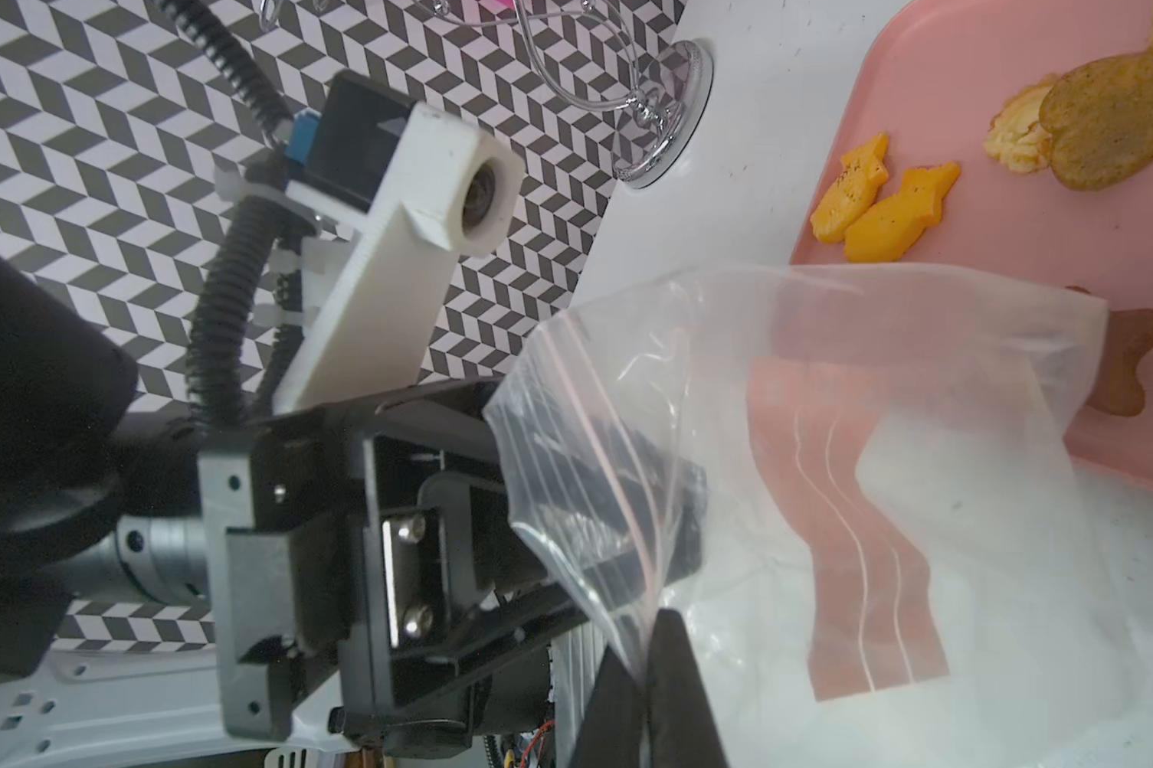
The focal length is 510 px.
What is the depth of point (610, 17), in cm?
63.0
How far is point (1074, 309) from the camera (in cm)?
19.3
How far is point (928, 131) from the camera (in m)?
0.268
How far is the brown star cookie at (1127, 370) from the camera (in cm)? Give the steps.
True size ≈ 3.5 cm
Opposite edges: (1116, 415), (1143, 309)
Size in the image = √((1143 − 1116)² + (415 − 309)²) = 109 px
Distance = focal length × true size ÷ size in the image = 510 × 3.5 ÷ 109 = 16.4 cm
